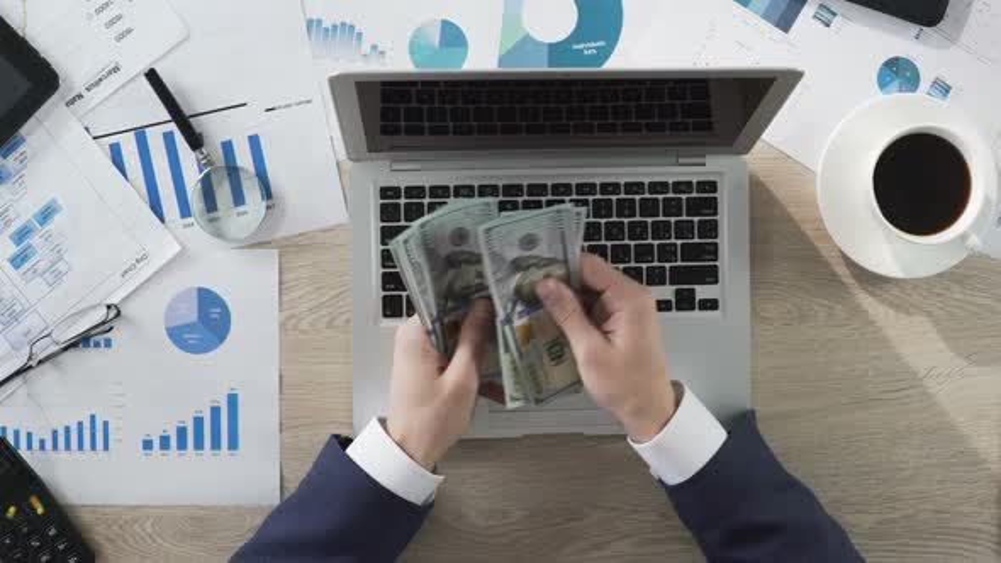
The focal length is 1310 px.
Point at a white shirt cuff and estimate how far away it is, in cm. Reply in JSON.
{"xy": [682, 441], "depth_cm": 100.6}
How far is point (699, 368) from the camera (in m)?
1.074
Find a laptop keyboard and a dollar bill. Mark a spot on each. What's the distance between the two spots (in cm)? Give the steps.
Laptop keyboard: at (613, 233), depth ≈ 105.9 cm
Dollar bill: at (450, 280), depth ≈ 97.9 cm
Gap across the image ≈ 13.5 cm
Depth gap = 105.9 - 97.9 = 8.0 cm
Total distance = sqrt(gap across the image^2 + depth gap^2) = sqrt(13.5^2 + 8.0^2) = 15.7 cm
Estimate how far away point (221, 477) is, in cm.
109.0
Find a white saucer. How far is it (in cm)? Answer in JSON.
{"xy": [859, 197], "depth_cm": 105.4}
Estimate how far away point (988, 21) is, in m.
1.101
